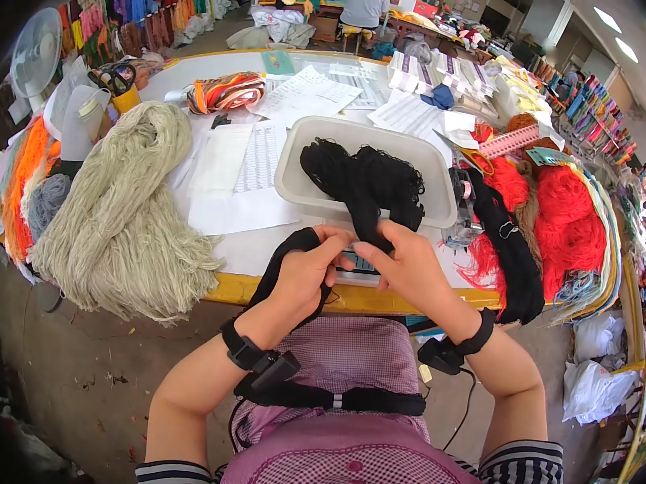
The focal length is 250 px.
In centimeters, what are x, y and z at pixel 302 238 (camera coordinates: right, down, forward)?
(-2.6, -0.4, 31.6)

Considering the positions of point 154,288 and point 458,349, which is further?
point 154,288

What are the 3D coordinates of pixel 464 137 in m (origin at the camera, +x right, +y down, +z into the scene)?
(0.423, -0.318, 0.611)

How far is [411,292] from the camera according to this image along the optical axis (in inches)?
10.23

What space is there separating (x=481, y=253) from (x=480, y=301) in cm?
10.3

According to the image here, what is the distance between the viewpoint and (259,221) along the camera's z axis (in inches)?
16.56

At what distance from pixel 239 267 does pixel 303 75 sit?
24.36 inches

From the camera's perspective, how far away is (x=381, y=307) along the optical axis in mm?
378

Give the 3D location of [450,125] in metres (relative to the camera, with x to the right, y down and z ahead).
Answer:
(0.361, -0.335, 0.586)

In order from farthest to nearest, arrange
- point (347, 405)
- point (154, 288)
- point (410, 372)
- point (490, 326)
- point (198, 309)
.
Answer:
point (198, 309) → point (410, 372) → point (347, 405) → point (154, 288) → point (490, 326)

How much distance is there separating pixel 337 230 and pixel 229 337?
7.63 inches

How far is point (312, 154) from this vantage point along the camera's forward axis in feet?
1.38

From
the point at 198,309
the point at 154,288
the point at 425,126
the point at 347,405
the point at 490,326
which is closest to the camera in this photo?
the point at 490,326

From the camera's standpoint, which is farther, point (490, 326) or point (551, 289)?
point (551, 289)

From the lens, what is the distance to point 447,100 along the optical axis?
662 mm

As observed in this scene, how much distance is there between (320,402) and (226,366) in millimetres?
229

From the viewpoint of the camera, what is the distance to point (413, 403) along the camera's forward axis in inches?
16.42

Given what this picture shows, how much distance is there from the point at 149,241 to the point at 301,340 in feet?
1.28

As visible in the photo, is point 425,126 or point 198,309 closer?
point 425,126

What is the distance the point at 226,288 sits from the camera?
0.36 m

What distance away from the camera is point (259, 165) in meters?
0.48

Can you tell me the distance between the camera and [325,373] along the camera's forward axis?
526mm

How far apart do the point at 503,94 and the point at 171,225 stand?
3.533 feet
